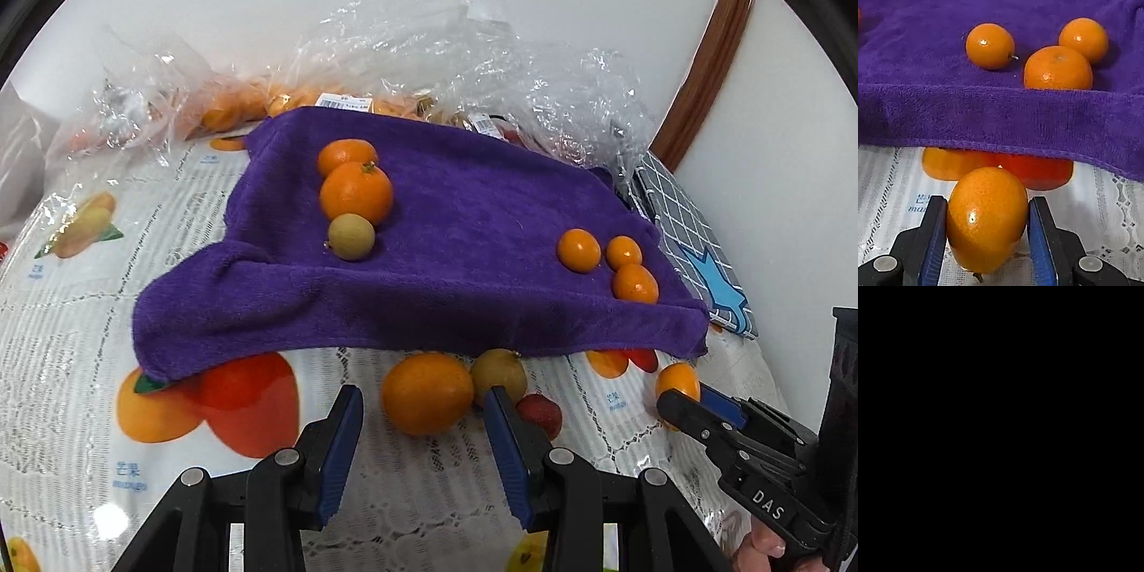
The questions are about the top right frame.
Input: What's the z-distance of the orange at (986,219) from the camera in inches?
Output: 4.0 inches
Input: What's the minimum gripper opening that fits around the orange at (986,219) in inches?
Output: 1.1 inches
